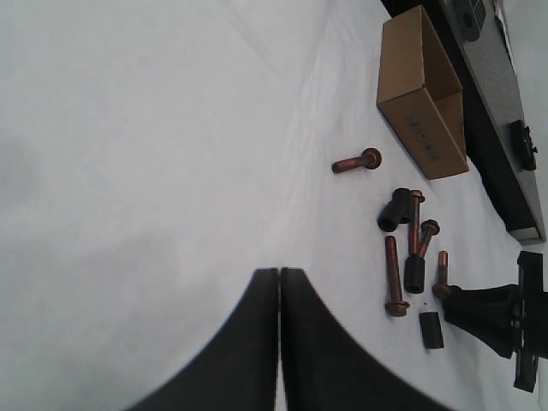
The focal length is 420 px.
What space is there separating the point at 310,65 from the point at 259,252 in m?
0.181

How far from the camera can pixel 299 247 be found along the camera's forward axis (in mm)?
290

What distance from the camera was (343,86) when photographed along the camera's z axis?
0.407m

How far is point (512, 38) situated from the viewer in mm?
1412

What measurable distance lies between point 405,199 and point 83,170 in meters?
0.328

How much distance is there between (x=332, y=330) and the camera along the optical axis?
0.083 meters

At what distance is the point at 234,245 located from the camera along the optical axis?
9.48 inches

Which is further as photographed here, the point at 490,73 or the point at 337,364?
the point at 490,73

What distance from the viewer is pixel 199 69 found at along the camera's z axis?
25.0 centimetres

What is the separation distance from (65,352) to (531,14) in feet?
5.561

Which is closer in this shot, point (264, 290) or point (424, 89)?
point (264, 290)

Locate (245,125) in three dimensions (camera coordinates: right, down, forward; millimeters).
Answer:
(-19, -40, 272)

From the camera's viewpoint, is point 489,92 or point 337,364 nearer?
point 337,364

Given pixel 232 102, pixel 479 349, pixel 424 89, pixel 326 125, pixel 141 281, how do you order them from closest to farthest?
pixel 141 281 < pixel 232 102 < pixel 326 125 < pixel 424 89 < pixel 479 349

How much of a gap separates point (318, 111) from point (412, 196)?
0.546 ft

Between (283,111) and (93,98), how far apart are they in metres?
0.150

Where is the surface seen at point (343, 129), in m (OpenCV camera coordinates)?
(0.063, -0.052, 0.386)

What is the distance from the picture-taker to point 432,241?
51.2 centimetres

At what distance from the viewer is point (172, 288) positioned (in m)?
0.202

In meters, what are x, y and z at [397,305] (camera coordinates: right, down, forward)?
(0.106, 0.102, 0.365)

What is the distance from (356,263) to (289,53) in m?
0.178

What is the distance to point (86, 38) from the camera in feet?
0.641

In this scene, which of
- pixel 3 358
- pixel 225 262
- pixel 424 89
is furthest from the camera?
pixel 424 89
